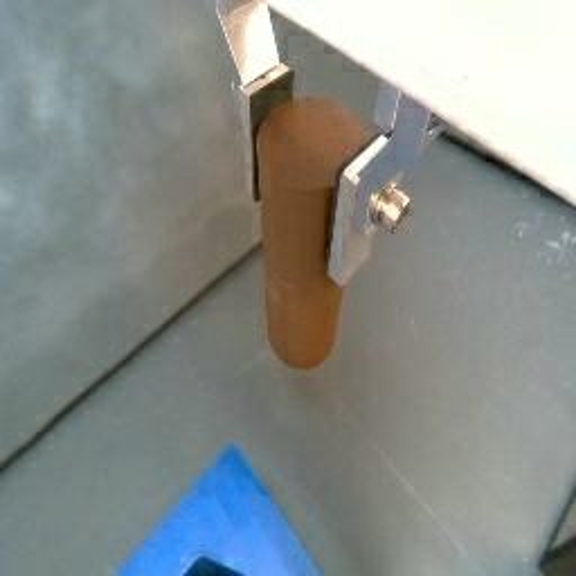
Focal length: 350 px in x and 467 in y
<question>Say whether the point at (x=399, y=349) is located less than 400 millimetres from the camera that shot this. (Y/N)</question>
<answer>Y</answer>
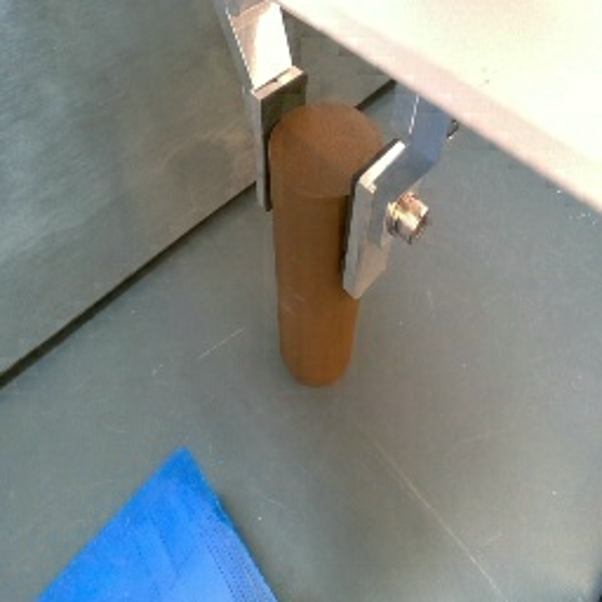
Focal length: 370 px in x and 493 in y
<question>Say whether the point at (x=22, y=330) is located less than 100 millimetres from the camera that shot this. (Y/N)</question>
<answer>N</answer>
